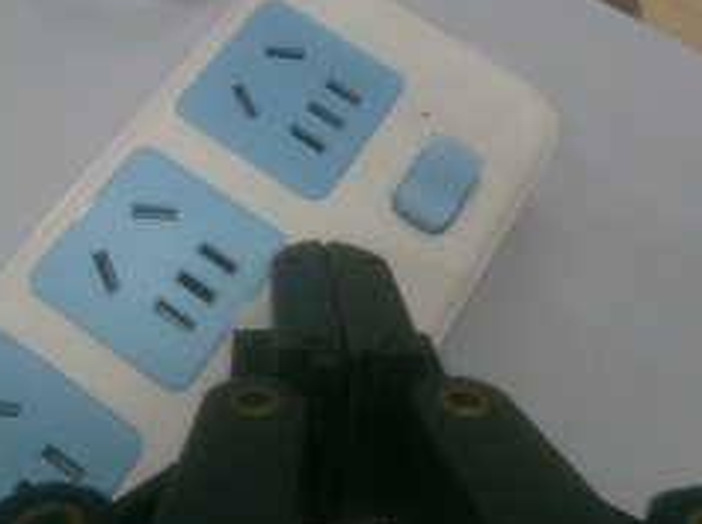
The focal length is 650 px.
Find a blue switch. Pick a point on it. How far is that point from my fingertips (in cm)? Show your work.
Where the fingertips would meet: at (316, 291), depth ≈ 11.2 cm
Blue switch: at (439, 185), depth ≈ 12.1 cm
Ahead = object depth - fingertip depth = 12.1 - 11.2 = 0.9 cm
Right of the fingertips ≈ 2.4 cm
Down from the fingertips ≈ -2.0 cm
Distance = sqrt(ahead^2 + right^2 + down^2) = sqrt(0.9^2 + 2.4^2 + (-2.0)^2) = 3.3 cm
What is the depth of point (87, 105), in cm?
15.6
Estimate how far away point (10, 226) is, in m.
0.145
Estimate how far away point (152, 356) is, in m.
0.109
